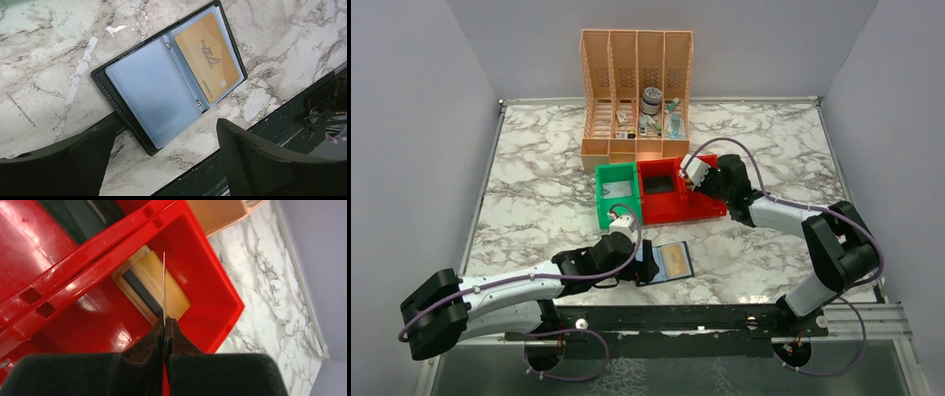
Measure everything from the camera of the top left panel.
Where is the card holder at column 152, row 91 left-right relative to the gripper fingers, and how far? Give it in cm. Close to 1.5 cm left.
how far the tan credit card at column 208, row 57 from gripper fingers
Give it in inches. Roughly 3.5 in.
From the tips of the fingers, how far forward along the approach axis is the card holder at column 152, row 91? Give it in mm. About 36 mm, forward only.
